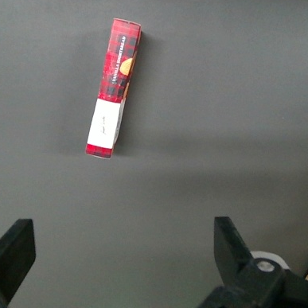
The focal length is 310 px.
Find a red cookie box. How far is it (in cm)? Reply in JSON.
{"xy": [115, 90], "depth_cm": 45.6}
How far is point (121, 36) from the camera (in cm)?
43.9
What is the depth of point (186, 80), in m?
0.543
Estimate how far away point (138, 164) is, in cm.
56.8
